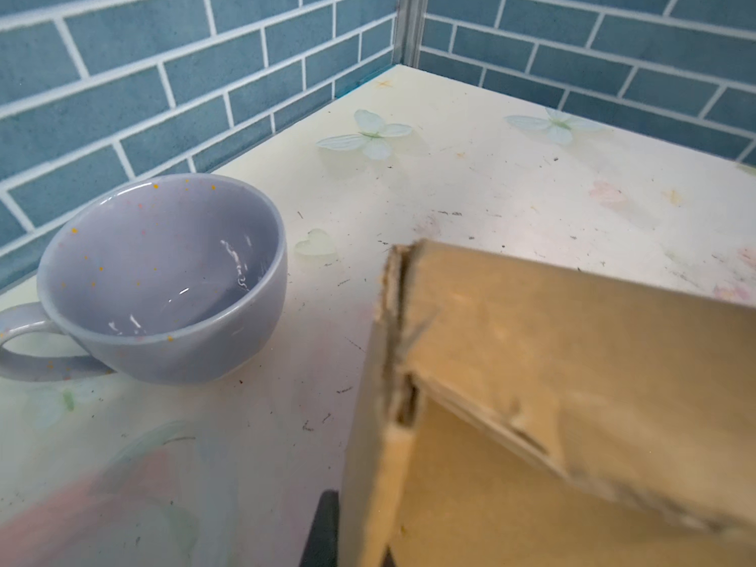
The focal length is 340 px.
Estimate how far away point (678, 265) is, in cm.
28.1
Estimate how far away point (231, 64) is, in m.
0.350
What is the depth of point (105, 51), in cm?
26.1
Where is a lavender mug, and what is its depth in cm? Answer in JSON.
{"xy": [161, 280], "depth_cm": 23.1}
